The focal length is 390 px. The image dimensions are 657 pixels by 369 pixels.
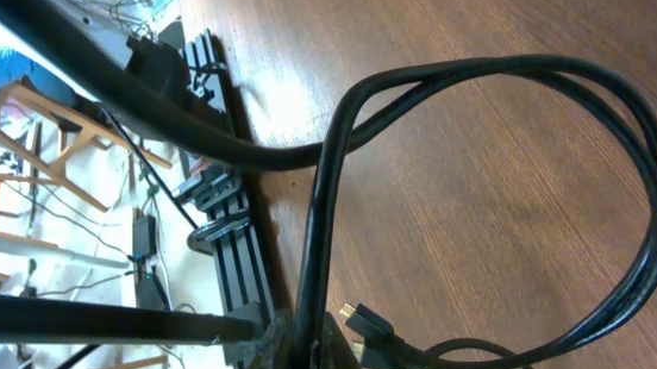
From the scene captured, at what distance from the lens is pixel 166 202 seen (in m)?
1.861

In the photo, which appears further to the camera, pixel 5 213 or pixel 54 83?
pixel 5 213

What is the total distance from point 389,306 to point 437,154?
14.7cm

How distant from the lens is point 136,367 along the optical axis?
1.443 metres

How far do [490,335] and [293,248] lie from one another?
199 mm

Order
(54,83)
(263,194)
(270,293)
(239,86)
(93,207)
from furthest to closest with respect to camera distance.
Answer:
1. (93,207)
2. (54,83)
3. (239,86)
4. (263,194)
5. (270,293)

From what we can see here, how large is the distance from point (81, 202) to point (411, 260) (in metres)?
2.448

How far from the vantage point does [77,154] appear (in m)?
2.437

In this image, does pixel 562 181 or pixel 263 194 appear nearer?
pixel 562 181

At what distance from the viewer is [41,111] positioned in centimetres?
155.7

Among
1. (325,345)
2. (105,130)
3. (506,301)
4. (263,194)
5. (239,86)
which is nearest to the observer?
(325,345)

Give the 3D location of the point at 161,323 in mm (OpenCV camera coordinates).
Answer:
(-123, 102, 276)

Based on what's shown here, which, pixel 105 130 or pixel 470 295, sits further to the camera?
pixel 105 130

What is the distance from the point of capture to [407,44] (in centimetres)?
42.8

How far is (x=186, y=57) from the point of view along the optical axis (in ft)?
1.948

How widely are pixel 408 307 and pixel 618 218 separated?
169mm

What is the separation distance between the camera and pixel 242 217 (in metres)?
0.418

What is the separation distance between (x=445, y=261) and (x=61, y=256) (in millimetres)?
1785

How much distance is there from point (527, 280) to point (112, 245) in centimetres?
208.7

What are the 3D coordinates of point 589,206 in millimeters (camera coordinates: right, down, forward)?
(197, 17, 299)

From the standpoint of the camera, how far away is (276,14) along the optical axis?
55.0 cm

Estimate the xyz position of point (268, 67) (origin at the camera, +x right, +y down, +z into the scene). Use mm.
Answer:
(-82, -158, 520)

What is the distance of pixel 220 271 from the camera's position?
0.415 metres
